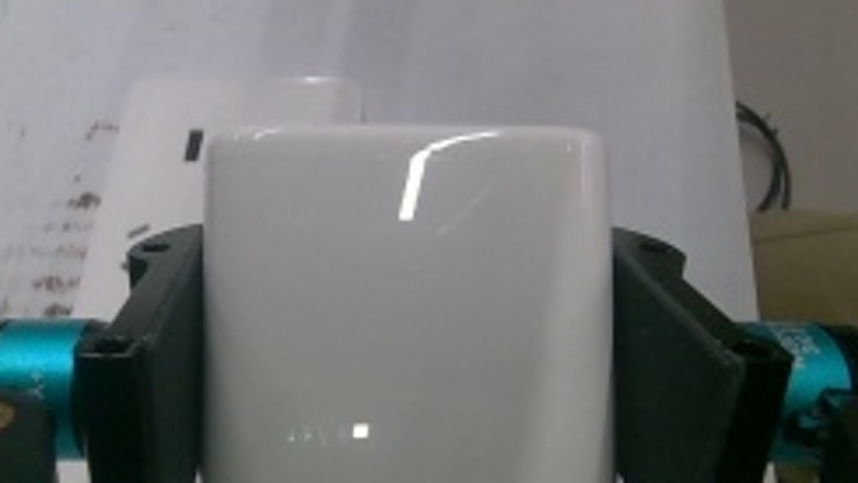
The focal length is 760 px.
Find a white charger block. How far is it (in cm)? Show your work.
Position in the image: (407, 257)
Endpoints: (208, 349), (607, 349)
Apparent span = 607 − 208 = 399 px
Physical span ≈ 4.8 cm
Distance from the camera = focal length × physical span ÷ apparent span = 760 × 4.8 ÷ 399 = 9.1 cm
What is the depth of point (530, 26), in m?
0.30
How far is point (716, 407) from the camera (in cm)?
7.3
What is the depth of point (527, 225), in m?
0.09
